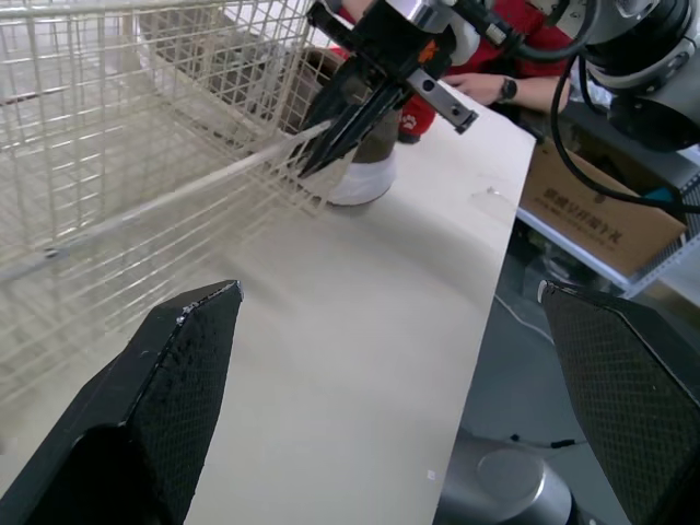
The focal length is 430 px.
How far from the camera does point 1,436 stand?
0.173 m

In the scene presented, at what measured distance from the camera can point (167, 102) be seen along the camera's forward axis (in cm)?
34.6

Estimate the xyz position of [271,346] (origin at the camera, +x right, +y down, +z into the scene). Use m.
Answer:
(-0.047, 0.052, 0.251)

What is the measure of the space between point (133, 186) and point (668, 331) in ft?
0.971

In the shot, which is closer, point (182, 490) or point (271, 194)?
point (182, 490)

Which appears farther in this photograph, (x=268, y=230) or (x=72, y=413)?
(x=268, y=230)

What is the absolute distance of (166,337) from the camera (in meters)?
0.067

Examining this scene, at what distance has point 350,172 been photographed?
1.165 feet

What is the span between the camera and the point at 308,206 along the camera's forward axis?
1.128 feet

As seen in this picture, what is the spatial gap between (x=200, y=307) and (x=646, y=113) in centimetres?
33.7

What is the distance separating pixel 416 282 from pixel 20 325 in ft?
0.826

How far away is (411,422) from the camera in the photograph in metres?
0.255

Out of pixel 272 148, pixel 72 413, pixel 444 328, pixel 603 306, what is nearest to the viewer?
pixel 72 413

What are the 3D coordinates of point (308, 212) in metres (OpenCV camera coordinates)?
(-0.033, -0.035, 0.339)

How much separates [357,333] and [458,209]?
0.712 ft

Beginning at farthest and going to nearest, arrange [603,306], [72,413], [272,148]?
[272,148], [603,306], [72,413]

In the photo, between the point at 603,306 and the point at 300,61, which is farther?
the point at 300,61

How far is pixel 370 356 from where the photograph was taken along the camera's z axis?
276 millimetres

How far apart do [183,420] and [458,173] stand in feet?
1.547

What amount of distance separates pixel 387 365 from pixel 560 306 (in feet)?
0.631

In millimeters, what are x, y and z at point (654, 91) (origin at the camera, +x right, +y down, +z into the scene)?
(202, -111, 285)

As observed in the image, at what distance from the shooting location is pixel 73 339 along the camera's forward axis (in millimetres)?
207

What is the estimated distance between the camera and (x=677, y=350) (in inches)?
2.57
